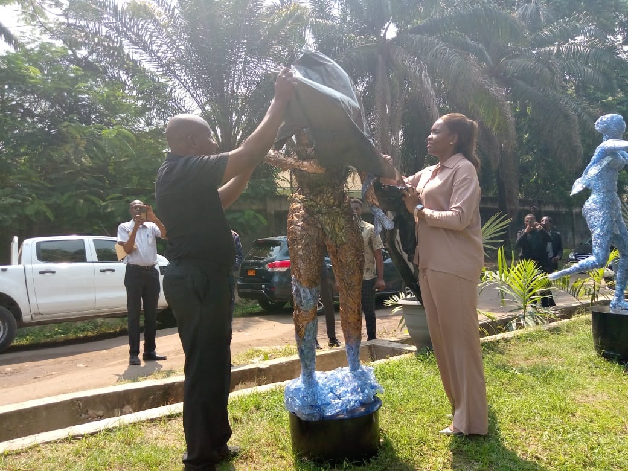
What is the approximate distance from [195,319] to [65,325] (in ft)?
25.5

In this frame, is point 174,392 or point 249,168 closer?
point 249,168

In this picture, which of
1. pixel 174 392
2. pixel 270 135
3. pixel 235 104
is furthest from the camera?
pixel 235 104

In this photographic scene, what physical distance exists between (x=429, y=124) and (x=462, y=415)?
14878mm

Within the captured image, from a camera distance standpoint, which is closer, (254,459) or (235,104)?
(254,459)

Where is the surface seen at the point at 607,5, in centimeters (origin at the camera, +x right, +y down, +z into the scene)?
(1204, -943, 2056)

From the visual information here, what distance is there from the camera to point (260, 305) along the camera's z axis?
10.9 metres

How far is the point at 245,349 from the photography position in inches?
269

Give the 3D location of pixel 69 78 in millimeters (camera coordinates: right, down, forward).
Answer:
(-5413, -3464, 11070)

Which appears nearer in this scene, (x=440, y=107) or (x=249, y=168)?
(x=249, y=168)

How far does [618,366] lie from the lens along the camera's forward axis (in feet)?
14.5

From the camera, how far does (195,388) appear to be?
267cm

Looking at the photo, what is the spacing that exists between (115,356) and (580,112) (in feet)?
56.7

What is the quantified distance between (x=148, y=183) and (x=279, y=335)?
5689 millimetres

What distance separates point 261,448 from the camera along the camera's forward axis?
122 inches

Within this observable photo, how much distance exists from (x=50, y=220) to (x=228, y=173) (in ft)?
30.3

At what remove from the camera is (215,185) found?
259 centimetres

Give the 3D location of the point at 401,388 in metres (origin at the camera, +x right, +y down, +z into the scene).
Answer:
(0.69, 1.21, 3.95)

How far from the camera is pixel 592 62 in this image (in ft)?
58.8

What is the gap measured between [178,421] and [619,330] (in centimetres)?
388

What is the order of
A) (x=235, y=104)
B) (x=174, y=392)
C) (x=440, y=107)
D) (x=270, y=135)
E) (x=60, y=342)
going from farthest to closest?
(x=440, y=107) → (x=235, y=104) → (x=60, y=342) → (x=174, y=392) → (x=270, y=135)

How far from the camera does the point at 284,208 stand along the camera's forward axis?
14.8 metres

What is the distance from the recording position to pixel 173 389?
173 inches
